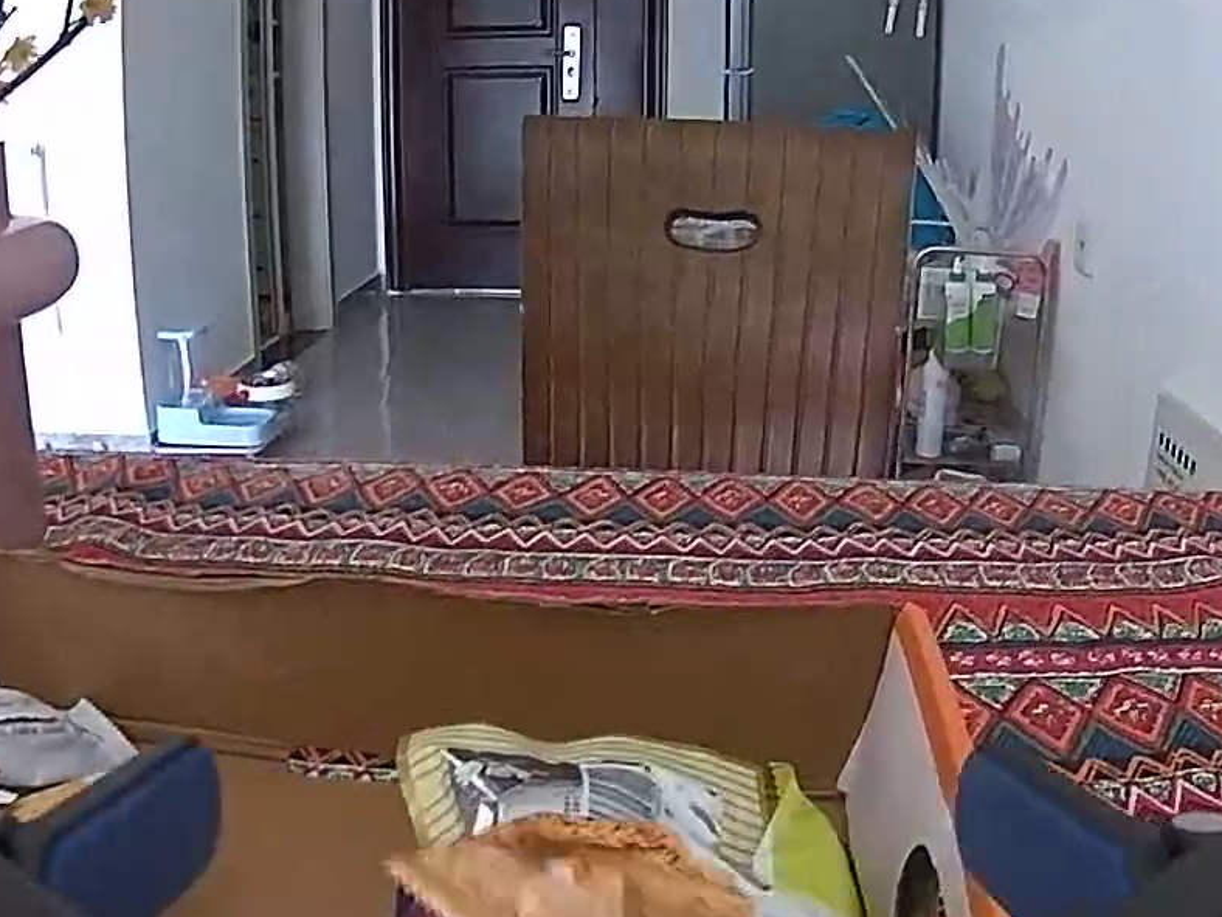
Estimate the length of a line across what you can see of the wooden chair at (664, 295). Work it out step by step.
True span ≈ 37.8 cm
Opposite edges: (522, 291), (906, 304)
Span in the image = √((906 - 522)² + (304 - 291)²) = 384 px
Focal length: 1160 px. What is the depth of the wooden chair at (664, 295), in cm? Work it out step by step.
Distance from the camera = focal length · true span / span in the image = 1160 · 37.8 / 384 = 114.2 cm
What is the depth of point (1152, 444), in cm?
140.8
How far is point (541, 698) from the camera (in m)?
0.339
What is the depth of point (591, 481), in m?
0.615
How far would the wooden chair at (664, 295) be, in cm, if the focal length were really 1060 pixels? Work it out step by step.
Distance from the camera = focal length · true span / span in the image = 1060 · 37.8 / 384 = 104.3 cm
